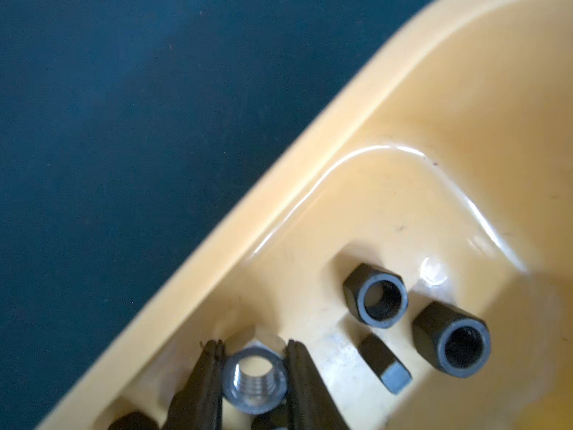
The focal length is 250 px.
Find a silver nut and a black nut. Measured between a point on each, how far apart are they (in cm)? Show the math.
Silver nut: at (256, 351), depth ~ 8.6 cm
Black nut: at (451, 336), depth ~ 10.5 cm
Gap across the image ~ 8.3 cm
Depth gap = 10.5 - 8.6 = 1.9 cm
Total distance = sqrt(gap across the image**2 + depth gap**2) = sqrt(8.3**2 + 1.9**2) = 8.5 cm
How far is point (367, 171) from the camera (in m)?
0.104
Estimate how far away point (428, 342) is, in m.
0.100
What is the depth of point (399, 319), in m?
0.098
